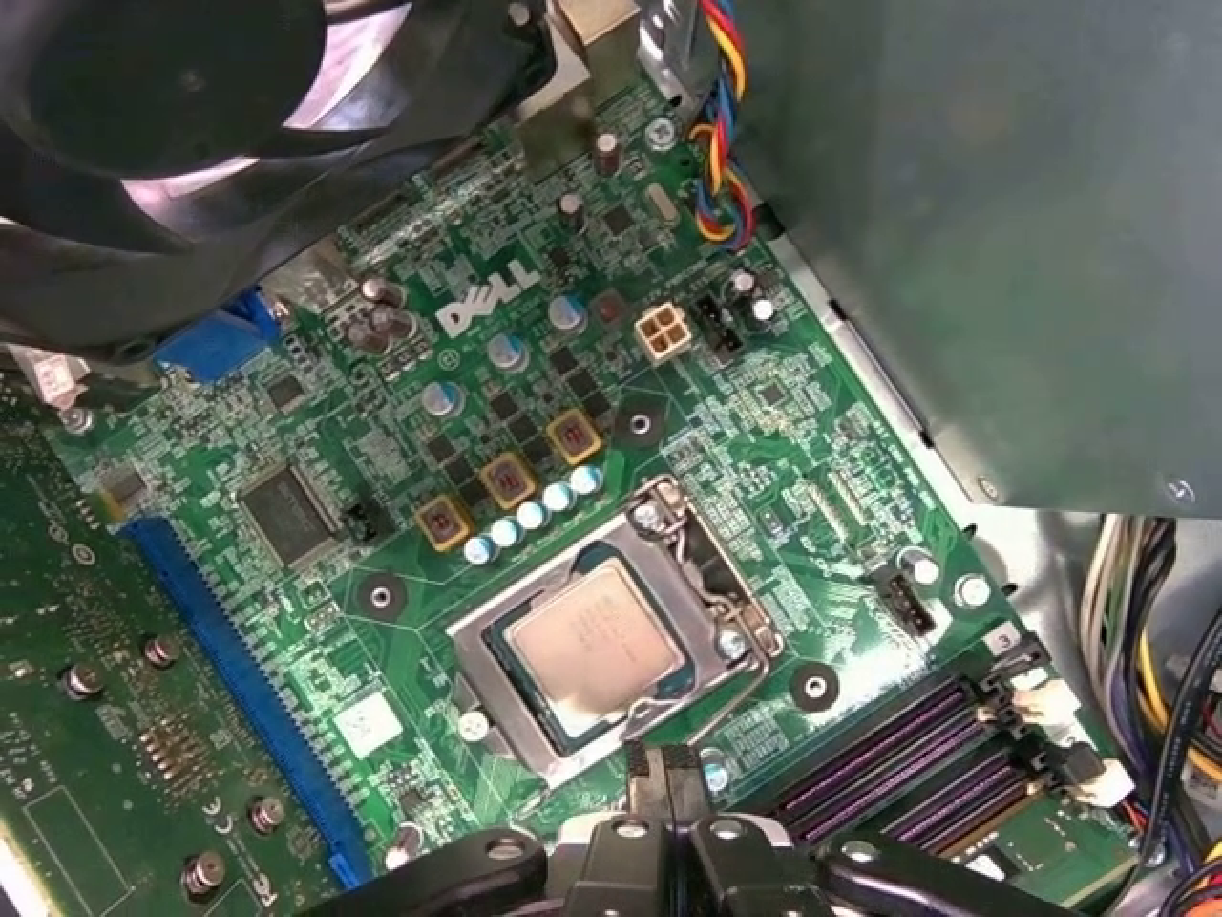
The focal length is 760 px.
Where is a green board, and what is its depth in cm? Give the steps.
Position in the image: (774, 438)
Opposite edges: (289, 694), (820, 327)
Span in pixels = √((820 - 289)² + (694 - 327)²) = 645 px
Actual span ≈ 15.6 cm
Depth = focal length · actual span / span in pixels = 760 · 15.6 / 645 = 18.4 cm
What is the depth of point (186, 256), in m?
0.12
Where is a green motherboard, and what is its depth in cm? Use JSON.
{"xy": [333, 486], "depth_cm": 18.3}
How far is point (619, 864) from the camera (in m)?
0.10
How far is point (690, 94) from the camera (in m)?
0.18
